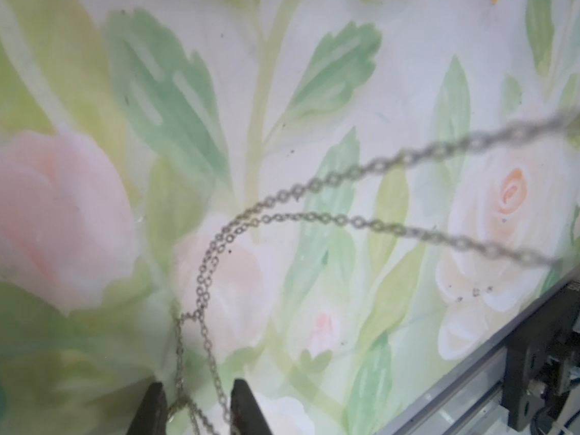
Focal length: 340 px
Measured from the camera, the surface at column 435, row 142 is 6.3 in away.
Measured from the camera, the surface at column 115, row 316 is 3.1 in away.
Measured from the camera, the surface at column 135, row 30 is 2.8 in away.
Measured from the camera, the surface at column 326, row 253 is 5.1 in away.
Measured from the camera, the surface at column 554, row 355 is 11.0 in away.
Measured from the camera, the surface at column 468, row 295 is 8.3 in away.
